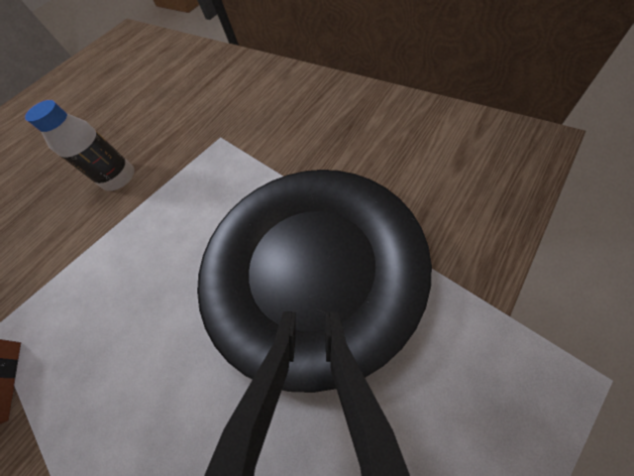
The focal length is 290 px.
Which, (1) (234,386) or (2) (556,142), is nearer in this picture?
(1) (234,386)

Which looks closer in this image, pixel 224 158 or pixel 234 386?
pixel 234 386

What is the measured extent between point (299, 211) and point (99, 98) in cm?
42.3

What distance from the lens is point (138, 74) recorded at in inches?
18.68

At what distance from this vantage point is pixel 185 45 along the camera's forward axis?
496mm

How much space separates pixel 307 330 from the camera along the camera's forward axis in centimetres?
22.8

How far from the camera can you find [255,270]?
0.261 meters

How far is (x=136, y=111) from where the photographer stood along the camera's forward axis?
0.424 metres

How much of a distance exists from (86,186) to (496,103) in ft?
2.282

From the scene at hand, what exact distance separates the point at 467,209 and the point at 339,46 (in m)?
0.576

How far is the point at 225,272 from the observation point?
25.8cm

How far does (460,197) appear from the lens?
26.7cm

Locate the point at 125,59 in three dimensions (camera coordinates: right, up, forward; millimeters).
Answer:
(-339, 314, 507)

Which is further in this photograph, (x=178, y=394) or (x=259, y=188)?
(x=259, y=188)

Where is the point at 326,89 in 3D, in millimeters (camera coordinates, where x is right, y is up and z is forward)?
(12, 193, 375)

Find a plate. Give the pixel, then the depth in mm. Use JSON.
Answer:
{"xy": [314, 272], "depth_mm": 251}

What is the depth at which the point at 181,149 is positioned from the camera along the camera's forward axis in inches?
14.42

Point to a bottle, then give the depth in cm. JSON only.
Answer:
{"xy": [80, 146], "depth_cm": 29.8}

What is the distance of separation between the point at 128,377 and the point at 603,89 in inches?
74.90
